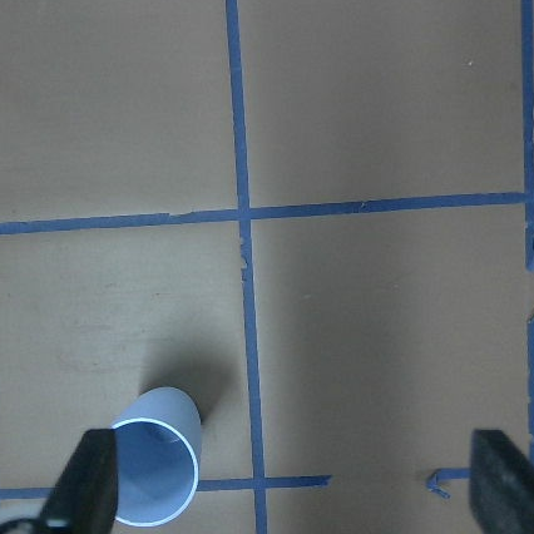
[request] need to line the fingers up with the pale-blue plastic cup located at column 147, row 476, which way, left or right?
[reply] For the pale-blue plastic cup located at column 147, row 476, it's left.
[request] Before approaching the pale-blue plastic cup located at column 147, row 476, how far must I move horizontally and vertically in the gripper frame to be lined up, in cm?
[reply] The sideways and vertical offset from the gripper's axis to the pale-blue plastic cup located at column 147, row 476 is 9.2 cm to the left and 17.2 cm down.
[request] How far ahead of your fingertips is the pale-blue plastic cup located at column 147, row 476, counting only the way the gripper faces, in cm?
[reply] About 29.7 cm.
